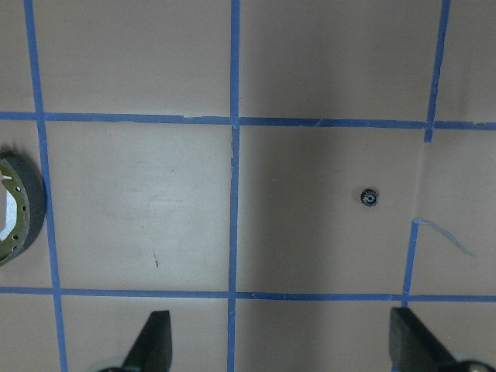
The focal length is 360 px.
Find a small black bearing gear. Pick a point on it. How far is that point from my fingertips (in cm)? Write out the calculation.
Where the fingertips would meet: pixel (277, 316), depth ≈ 16.0 cm
Small black bearing gear: pixel (369, 197), depth ≈ 46.2 cm
Ahead = object depth - fingertip depth = 46.2 - 16.0 = 30.2 cm
Right of the fingertips ≈ 14.1 cm
Down from the fingertips ≈ -4.5 cm
Distance = sqrt(ahead^2 + right^2 + down^2) = sqrt(30.2^2 + 14.1^2 + (-4.5)^2) = 33.6 cm
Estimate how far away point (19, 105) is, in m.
0.43
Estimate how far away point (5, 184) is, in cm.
43.8
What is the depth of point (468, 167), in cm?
45.7
